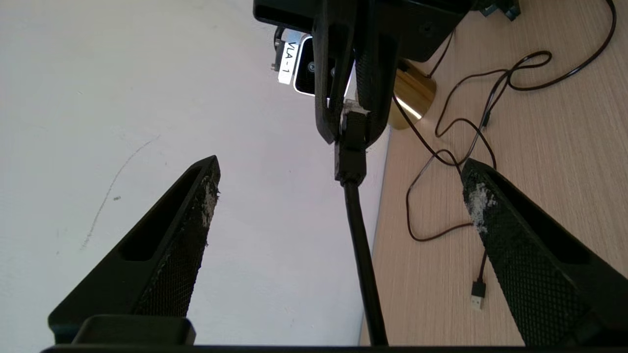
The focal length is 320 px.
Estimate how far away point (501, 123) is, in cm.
43.5
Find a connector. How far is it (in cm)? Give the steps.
Pixel: (478, 289)
Edges: (475, 309), (480, 280)
Apparent size = √((480 - 475)² + (309 - 280)²) = 29 px
Actual size ≈ 3.2 cm
Distance = focal length × actual size / apparent size = 320 × 3.2 / 29 = 35.3 cm
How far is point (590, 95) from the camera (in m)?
0.348
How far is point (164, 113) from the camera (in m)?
0.417
